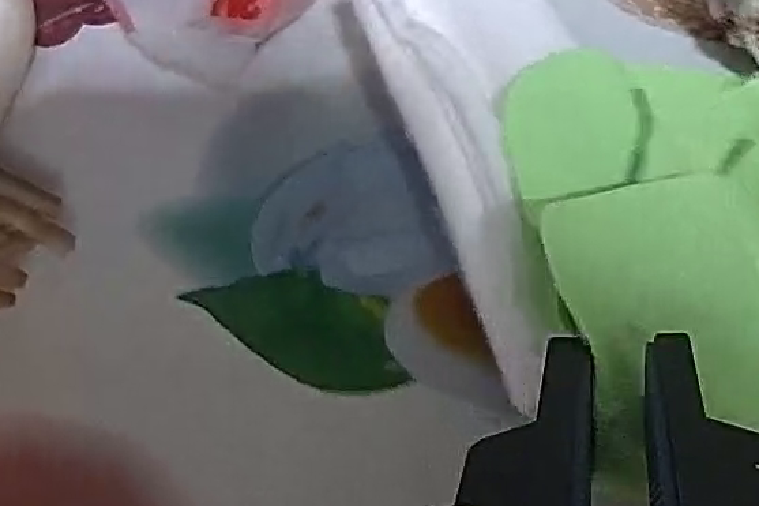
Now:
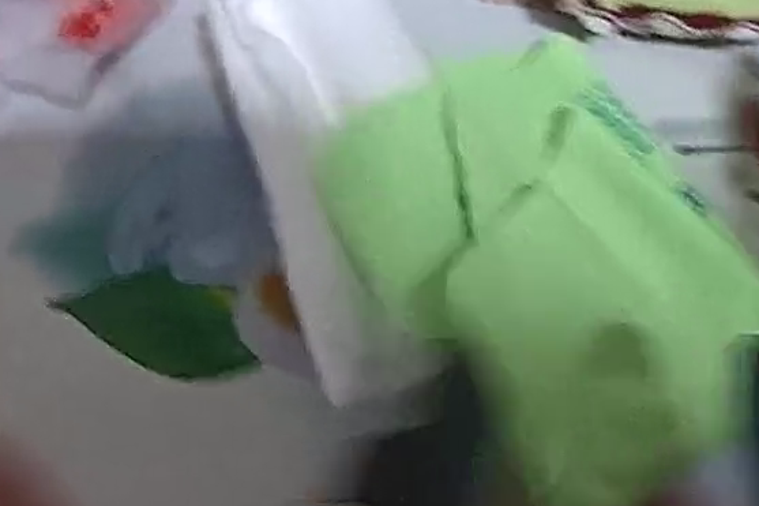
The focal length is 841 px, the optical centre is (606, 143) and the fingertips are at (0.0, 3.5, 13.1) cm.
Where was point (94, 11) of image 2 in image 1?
out of view
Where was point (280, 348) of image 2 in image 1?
[436, 367]
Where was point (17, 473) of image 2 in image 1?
[127, 473]
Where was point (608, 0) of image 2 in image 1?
out of view
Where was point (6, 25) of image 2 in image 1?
out of view
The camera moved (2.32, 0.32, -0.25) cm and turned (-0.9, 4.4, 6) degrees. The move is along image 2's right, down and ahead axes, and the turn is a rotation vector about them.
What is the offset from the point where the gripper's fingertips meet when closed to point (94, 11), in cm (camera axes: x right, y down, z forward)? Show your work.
Match in image 1: out of view, so can't triangulate
Estimated depth ~ 16.3 cm
Right of the camera ~ -11.6 cm
Down from the camera ~ -3.0 cm
Offset = (right, down, depth) - fingertips = (-11.6, -3.0, 16.3) - (0.0, 3.5, 13.1) = (-11.6, -6.5, 3.2) cm
Between the fingers? no
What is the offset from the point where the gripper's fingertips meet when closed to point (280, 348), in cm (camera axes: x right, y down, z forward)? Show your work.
Match in image 1: (436, 367)
Lens distortion: too large to triangulate
Estimated depth ~ 14.6 cm
Right of the camera ~ -6.1 cm
Down from the camera ~ 3.8 cm
Offset = (right, down, depth) - fingertips = (-6.1, 3.8, 14.6) - (0.0, 3.5, 13.1) = (-6.1, 0.3, 1.5) cm
Between the fingers? no
